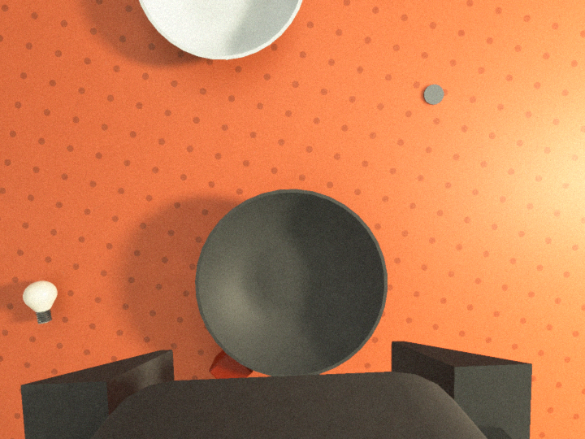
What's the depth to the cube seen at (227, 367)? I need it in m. 0.298 m, roughly.
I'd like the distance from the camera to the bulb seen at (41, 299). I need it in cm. 29.9 cm or so.
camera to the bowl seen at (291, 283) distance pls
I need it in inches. I'd say 12.5 in.
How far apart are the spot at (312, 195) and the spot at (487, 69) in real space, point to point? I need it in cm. About 21.5 cm.
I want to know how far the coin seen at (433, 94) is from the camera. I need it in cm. 30.6 cm.
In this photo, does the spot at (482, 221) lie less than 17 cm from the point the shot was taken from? no
